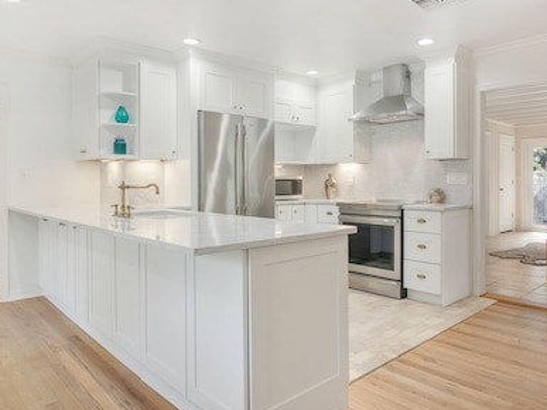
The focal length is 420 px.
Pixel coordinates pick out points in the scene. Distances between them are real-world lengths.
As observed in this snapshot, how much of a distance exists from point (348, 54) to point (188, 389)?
11.3 feet

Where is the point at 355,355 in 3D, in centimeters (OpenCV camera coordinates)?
(56, 100, 284)

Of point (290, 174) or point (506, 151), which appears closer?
point (290, 174)

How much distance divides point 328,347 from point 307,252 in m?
0.49

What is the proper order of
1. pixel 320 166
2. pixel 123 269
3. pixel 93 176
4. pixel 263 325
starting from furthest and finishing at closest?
pixel 320 166, pixel 93 176, pixel 123 269, pixel 263 325

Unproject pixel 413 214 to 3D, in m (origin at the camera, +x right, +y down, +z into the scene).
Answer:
(1.36, 0.08, 4.00)

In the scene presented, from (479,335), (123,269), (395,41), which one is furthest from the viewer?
(395,41)

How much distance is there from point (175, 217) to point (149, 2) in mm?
1590

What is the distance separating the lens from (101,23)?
3397 mm

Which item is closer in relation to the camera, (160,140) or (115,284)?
(115,284)

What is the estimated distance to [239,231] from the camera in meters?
2.08

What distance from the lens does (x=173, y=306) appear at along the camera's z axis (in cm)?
217

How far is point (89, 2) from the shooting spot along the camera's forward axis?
9.82 ft

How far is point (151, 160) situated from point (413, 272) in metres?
2.92

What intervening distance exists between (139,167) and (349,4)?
2801 mm

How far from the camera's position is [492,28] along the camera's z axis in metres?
3.41

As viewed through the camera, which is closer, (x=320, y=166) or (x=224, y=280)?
(x=224, y=280)

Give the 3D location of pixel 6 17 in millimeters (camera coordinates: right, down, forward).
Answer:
(-2054, -1455, 3297)

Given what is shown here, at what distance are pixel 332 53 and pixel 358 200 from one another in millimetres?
1879

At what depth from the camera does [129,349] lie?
2611 millimetres

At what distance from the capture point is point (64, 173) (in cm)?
452

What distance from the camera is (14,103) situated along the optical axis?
13.9 ft

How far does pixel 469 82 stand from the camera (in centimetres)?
409
